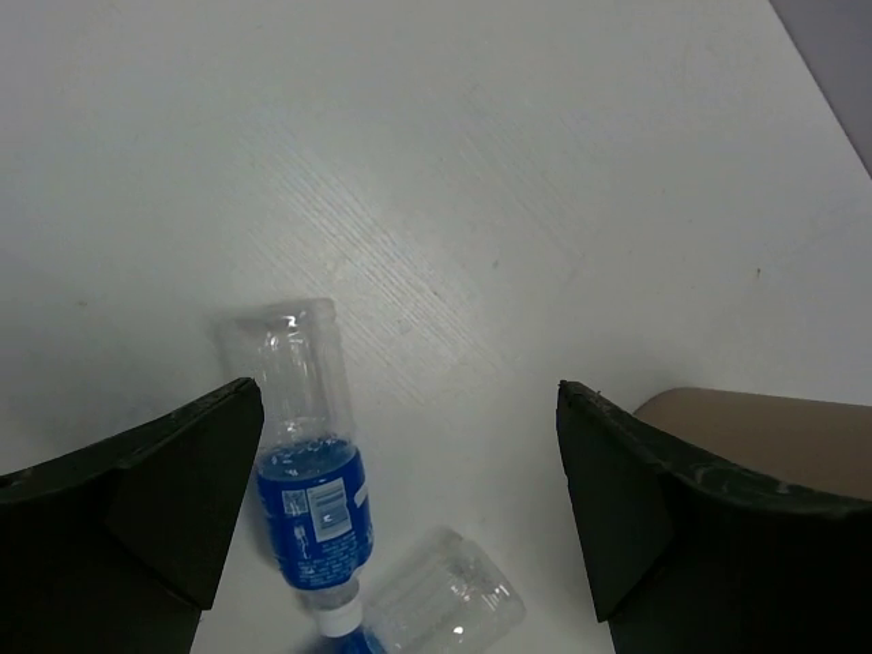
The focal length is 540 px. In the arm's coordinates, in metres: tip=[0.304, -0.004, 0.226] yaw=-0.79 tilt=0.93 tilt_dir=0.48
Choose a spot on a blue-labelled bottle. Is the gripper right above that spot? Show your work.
Blue-labelled bottle: at (286, 346)
Going straight down, the gripper lands at: (298, 353)
Error right in the image ≈ -0.007 m
Error up in the image ≈ 0.004 m
Image right, in the arm's axes = (cos(yaw), sin(yaw)) = (cos(-0.79), sin(-0.79)) = (0.704, -0.710)
Image up, in the arm's axes = (-sin(yaw), cos(yaw)) = (0.710, 0.704)
Move = error right · image right + error up · image up = -0.007 · (0.704, -0.710) + 0.004 · (0.710, 0.704) = (-0.002, 0.008) m
Target = tip + move = (0.304, -0.004) + (-0.002, 0.008) = (0.302, 0.004) m
Distance to move = √((-0.002)² + 0.008²) = 0.008 m
Lined up (within 0.02 m)? 0.008 < 0.02, so yes
